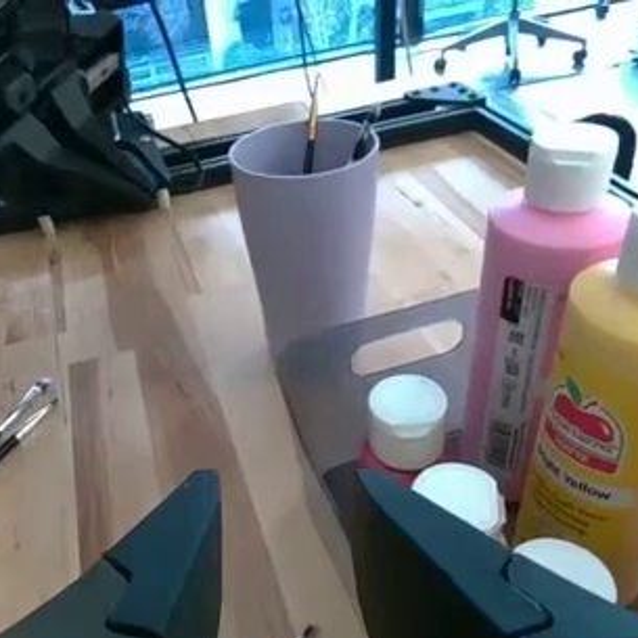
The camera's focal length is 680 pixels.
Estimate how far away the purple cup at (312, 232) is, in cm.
35.6
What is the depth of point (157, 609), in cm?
6.2
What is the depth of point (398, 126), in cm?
64.4
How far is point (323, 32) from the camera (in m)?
3.341
